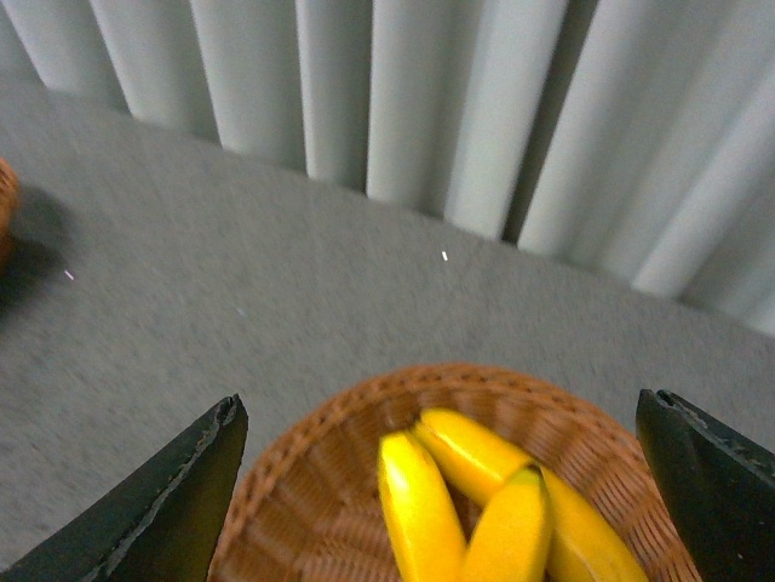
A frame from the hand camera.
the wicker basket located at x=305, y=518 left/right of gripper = left
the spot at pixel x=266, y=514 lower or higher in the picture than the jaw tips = lower
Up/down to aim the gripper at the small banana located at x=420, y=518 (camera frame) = down
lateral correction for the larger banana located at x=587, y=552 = right
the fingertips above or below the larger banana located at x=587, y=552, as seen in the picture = above
